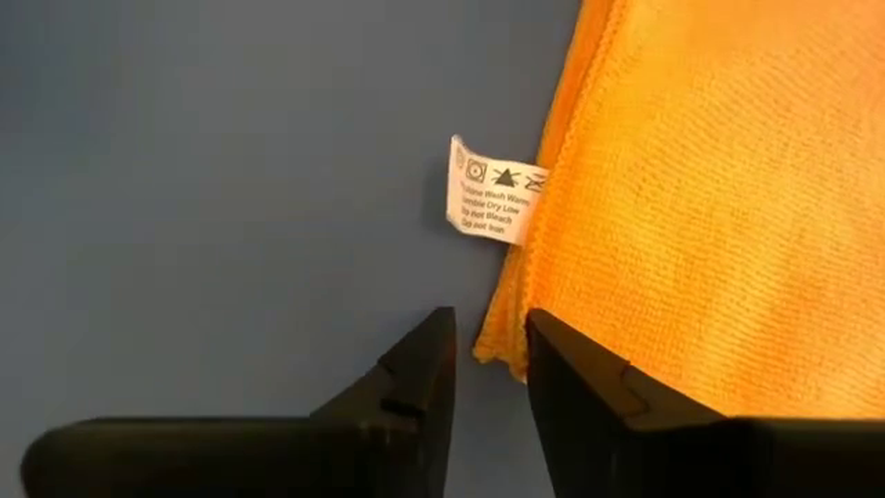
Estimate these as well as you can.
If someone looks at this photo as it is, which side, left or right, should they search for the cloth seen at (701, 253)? right
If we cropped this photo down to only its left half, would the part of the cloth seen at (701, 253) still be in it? no
